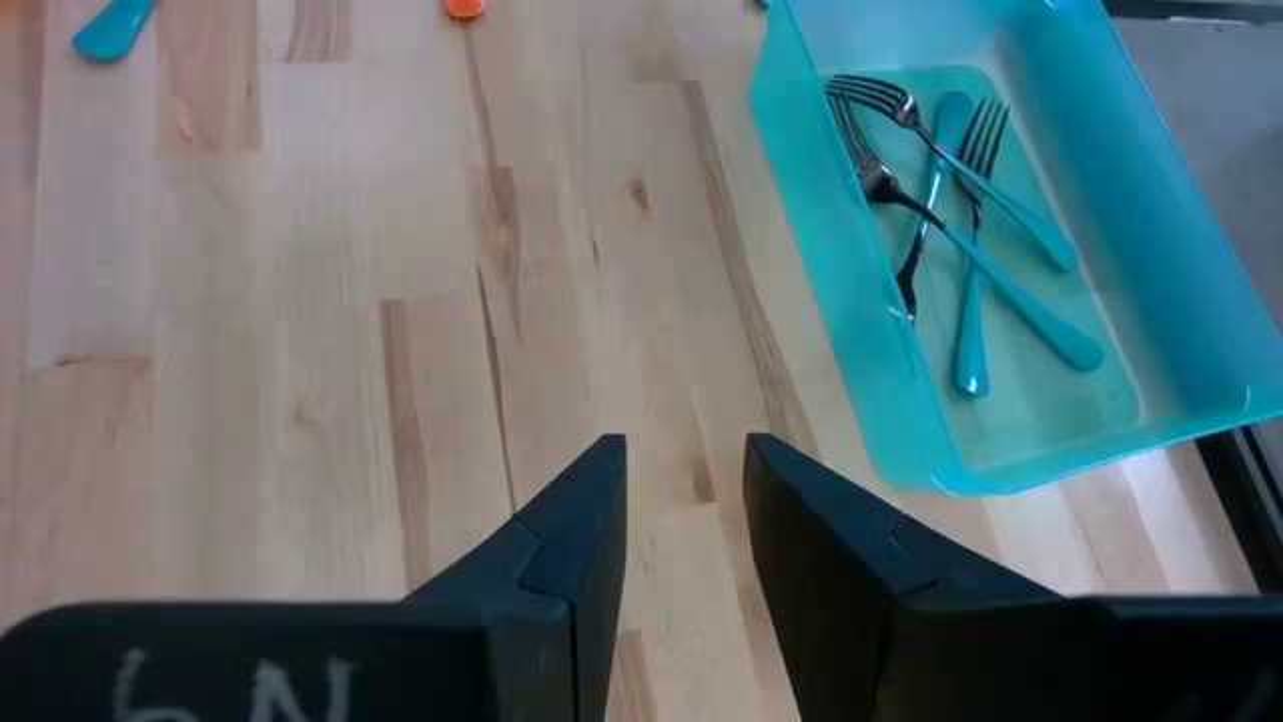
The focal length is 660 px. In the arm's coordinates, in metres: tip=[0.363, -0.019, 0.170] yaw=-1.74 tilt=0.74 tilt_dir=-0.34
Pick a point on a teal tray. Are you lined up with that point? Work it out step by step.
Teal tray: pixel (1159, 299)
Going straight down, the gripper lands at: (598, 551)
Error right in the picture ≈ 0.291 m
Error up in the picture ≈ 0.127 m
Picture right, in the arm's axes = (cos(yaw), sin(yaw)) = (cos(-1.74), sin(-1.74)) = (-0.168, -0.986)
Picture up, in the arm's axes = (-sin(yaw), cos(yaw)) = (0.986, -0.168)
Move = error right × picture right + error up × picture up = 0.291 × (-0.168, -0.986) + 0.127 × (0.986, -0.168) = (0.076, -0.308) m
New position = tip + move = (0.363, -0.019) + (0.076, -0.308) = (0.439, -0.327) m
Length of the move = √(0.076² + (-0.308)²) = 0.317 m
Lined up (within 0.02 m)? 0.317 ≥ 0.02, so no
